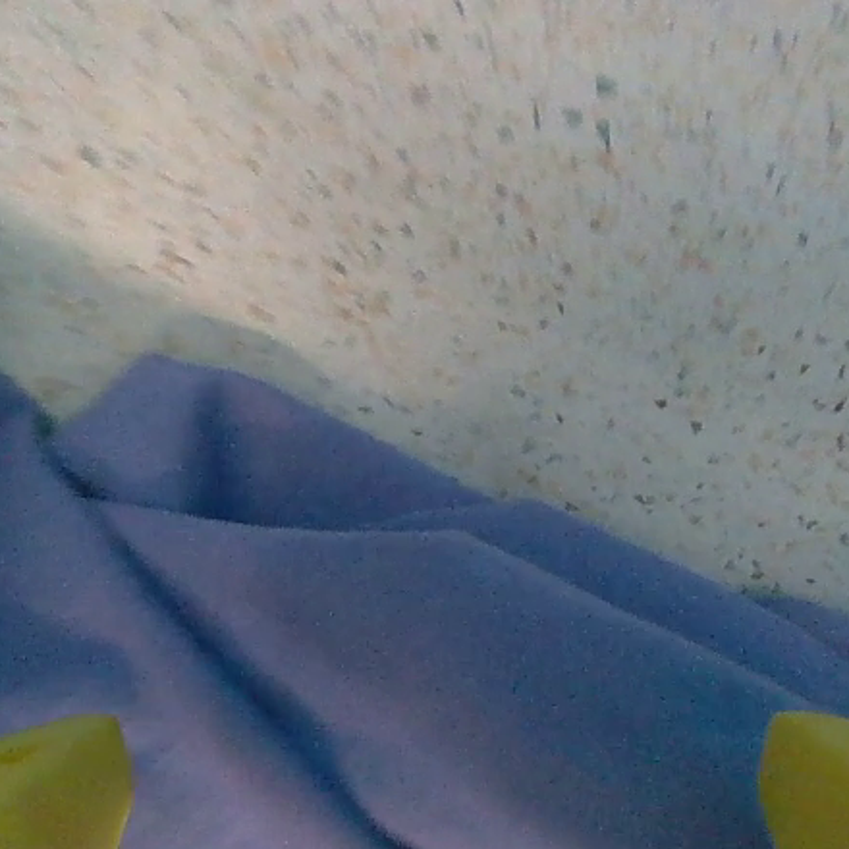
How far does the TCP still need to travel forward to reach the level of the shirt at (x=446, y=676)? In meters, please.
0.016 m
